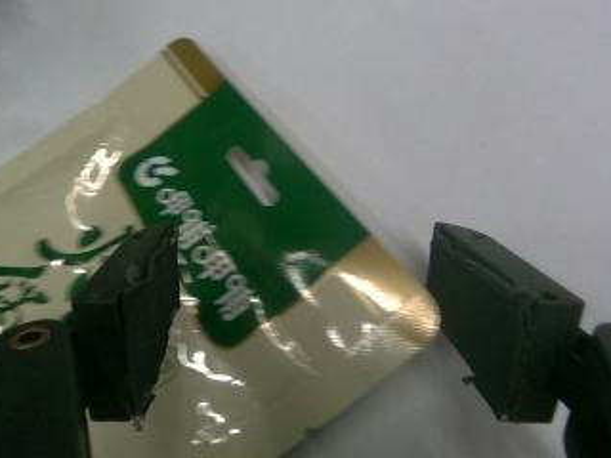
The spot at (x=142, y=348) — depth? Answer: It's about 7.0 cm away.
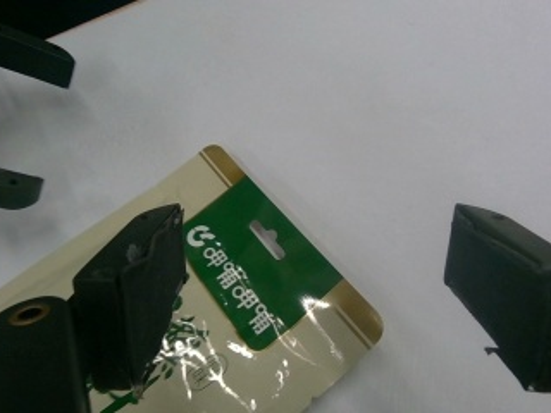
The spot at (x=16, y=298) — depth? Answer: It's about 17.4 cm away.
